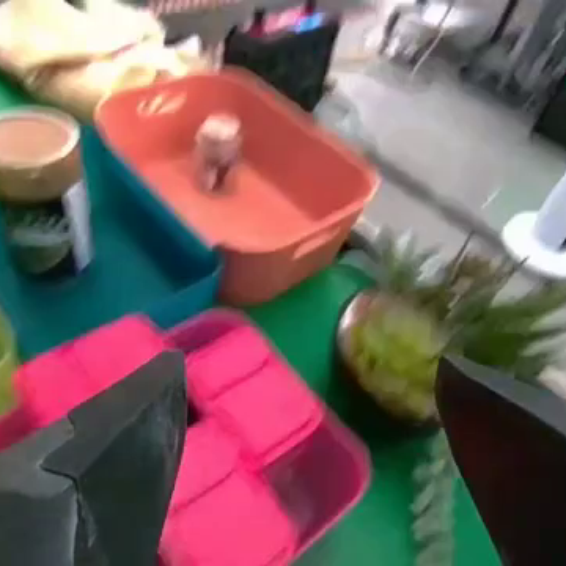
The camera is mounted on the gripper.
Panning which way, left or right, would carry the potted plant at (428, 337) out of view before it ever reaches the centre?
Left
Would the horizontal pixel coordinate of the centre be smaller than that of the potted plant at (428, 337)?
Yes
